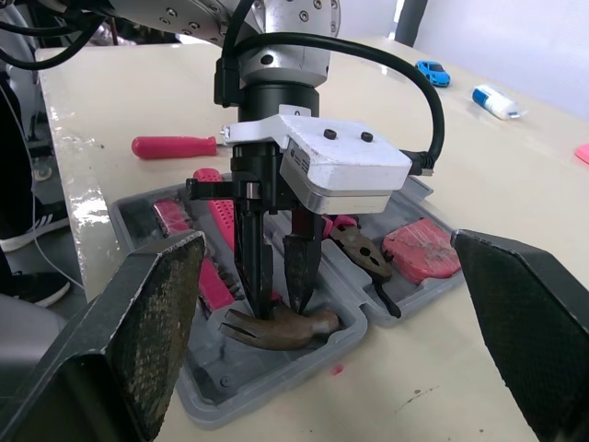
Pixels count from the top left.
Check which of the open tool case at pixel column 212, row 391 and the pliers at pixel column 355, row 250 is farther from the camera.
a) the open tool case b) the pliers
b) the pliers
Depth reading at point column 487, row 101?
a) 276 millimetres b) 603 millimetres
b) 603 millimetres
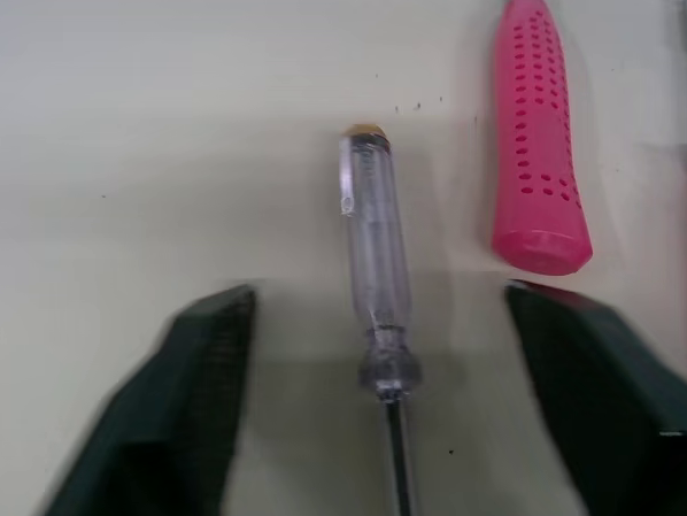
Check which of point column 291, row 201 and point column 440, row 425 is farther from the camera.
a) point column 291, row 201 b) point column 440, row 425
a) point column 291, row 201
Depth reading at point column 510, row 297?
a) 204 millimetres b) 99 millimetres c) 23 millimetres d) 48 millimetres
b) 99 millimetres
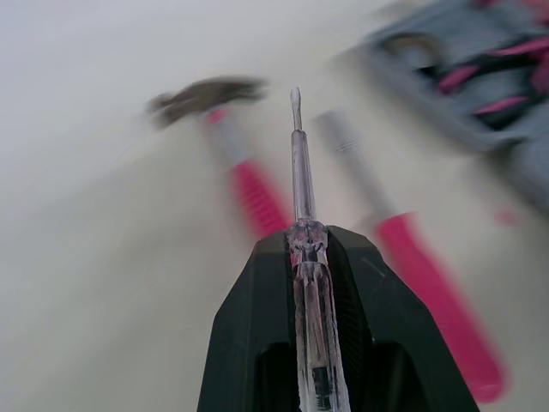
Check which of point column 238, row 184 and point column 318, row 236 is farther from the camera.
a) point column 238, row 184 b) point column 318, row 236
a) point column 238, row 184
Depth reading at point column 172, row 93?
a) 355 millimetres b) 236 millimetres
b) 236 millimetres
